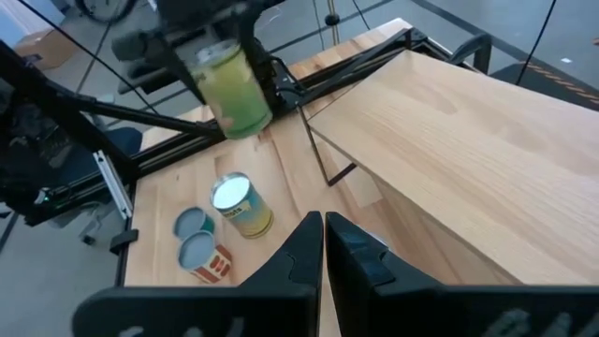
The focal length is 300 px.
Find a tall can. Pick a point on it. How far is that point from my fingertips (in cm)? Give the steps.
Where the fingertips would meet: pixel (325, 221), depth ≈ 10.9 cm
Tall can: pixel (230, 86), depth ≈ 33.1 cm
Forward = object depth - fingertip depth = 33.1 - 10.9 = 22.2 cm
Right of the fingertips ≈ -8.2 cm
Down from the fingertips ≈ -11.0 cm
Distance = √(forward² + right² + down²) = √(22.2² + (-8.2)² + (-11.0)²) = 26.1 cm
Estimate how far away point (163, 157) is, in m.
0.704
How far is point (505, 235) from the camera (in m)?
0.255
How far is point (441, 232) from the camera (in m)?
0.421
